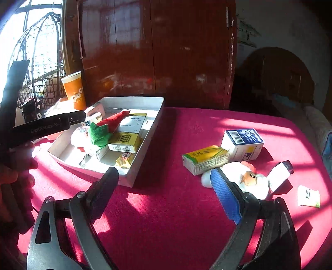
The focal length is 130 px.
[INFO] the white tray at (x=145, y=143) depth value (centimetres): 25.6
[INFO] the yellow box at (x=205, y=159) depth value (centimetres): 19.8
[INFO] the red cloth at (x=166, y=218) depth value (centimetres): 16.3
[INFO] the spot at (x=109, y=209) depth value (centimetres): 17.4
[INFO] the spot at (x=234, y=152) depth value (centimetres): 21.5
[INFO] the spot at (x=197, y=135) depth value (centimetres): 31.5
